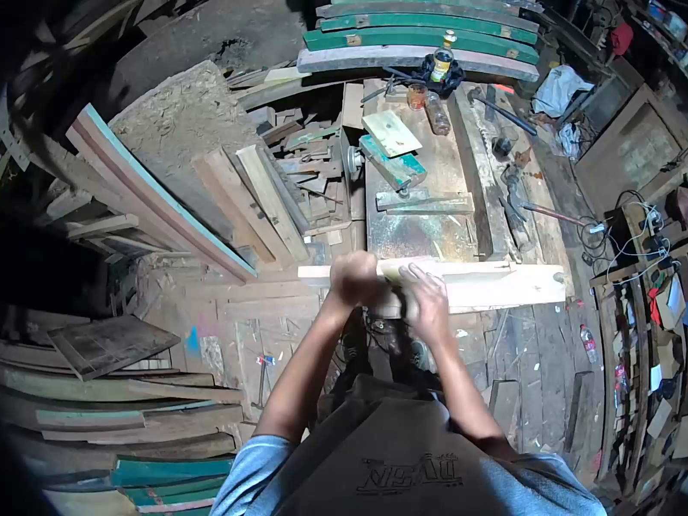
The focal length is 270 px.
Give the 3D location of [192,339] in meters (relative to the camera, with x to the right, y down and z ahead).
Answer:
(-1.006, 0.526, 1.473)

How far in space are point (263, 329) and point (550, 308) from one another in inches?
69.16

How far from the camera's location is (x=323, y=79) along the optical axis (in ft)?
2.969

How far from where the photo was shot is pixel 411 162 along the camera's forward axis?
694 mm

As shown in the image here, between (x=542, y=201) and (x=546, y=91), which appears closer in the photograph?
(x=542, y=201)

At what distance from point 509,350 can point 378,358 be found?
0.767 metres

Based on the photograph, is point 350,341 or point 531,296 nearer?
point 531,296

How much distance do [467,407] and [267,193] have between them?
1007 mm

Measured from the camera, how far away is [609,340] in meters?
1.033

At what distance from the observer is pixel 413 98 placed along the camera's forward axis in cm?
80.8

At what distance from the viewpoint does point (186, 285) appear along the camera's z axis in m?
1.513

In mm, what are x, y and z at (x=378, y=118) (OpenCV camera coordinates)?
(98, -434, 734)

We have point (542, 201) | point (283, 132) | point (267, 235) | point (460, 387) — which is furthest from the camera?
point (267, 235)

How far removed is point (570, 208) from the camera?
136.6 centimetres

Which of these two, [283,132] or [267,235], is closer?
[283,132]

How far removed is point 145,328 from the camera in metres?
1.394

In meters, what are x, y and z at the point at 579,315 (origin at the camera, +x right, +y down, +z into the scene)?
(1.511, 0.384, 1.174)

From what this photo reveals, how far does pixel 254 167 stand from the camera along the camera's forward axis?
93.7 cm

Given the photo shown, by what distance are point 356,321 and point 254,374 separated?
710mm

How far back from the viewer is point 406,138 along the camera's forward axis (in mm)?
698

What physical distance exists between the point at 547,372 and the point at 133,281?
10.003 feet

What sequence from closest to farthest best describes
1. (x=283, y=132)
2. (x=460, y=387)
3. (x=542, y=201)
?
(x=460, y=387)
(x=542, y=201)
(x=283, y=132)

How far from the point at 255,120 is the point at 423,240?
974mm
